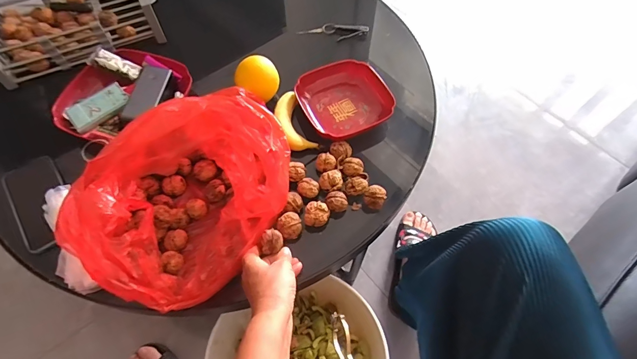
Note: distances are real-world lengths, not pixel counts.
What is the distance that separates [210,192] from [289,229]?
0.459 feet

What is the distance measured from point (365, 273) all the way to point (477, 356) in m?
0.513

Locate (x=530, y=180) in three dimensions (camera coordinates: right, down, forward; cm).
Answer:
(61.6, 0.2, 102.9)

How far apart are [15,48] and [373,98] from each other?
713 mm

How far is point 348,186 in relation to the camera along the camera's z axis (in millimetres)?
563

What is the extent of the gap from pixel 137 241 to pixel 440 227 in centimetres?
74.3

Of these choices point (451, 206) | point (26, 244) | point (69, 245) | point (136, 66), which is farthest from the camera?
point (451, 206)

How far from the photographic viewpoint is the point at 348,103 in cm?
67.5

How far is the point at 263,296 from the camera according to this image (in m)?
0.382

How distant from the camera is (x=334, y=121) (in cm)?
65.6

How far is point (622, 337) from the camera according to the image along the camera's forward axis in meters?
0.467

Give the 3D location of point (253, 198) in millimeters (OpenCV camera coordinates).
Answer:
(-91, 26, 489)

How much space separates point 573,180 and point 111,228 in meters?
1.147

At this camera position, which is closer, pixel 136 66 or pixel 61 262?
pixel 61 262

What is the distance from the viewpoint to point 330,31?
783 mm

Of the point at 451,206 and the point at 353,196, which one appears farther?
the point at 451,206

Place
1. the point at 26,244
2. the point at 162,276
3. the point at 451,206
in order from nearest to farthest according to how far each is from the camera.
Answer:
the point at 162,276 < the point at 26,244 < the point at 451,206

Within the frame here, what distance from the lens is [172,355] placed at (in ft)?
2.567

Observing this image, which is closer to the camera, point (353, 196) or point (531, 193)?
point (353, 196)

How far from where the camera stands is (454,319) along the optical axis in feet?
1.435

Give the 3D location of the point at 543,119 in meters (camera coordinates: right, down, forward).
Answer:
(0.695, -0.184, 1.089)

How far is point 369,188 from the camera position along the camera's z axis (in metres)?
0.561

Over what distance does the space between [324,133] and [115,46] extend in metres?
0.500
